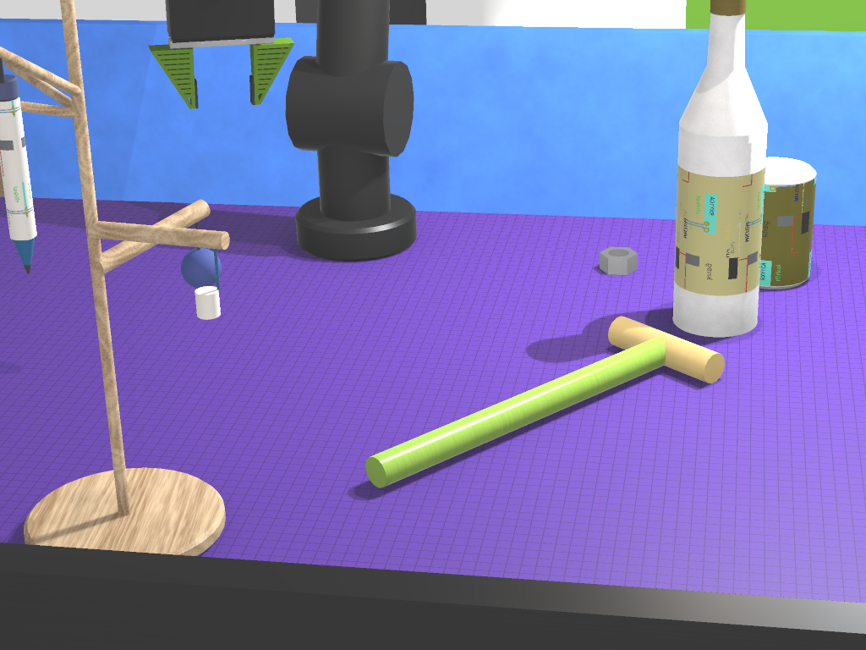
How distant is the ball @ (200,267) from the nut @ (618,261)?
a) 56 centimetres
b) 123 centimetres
a) 56 centimetres
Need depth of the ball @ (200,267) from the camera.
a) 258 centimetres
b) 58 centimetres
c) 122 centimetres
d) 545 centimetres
c) 122 centimetres
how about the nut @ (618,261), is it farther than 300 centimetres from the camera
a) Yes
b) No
b) No
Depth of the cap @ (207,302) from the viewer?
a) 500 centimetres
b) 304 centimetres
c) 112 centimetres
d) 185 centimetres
c) 112 centimetres
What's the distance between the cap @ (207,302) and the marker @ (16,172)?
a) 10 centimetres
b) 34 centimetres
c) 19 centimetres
c) 19 centimetres
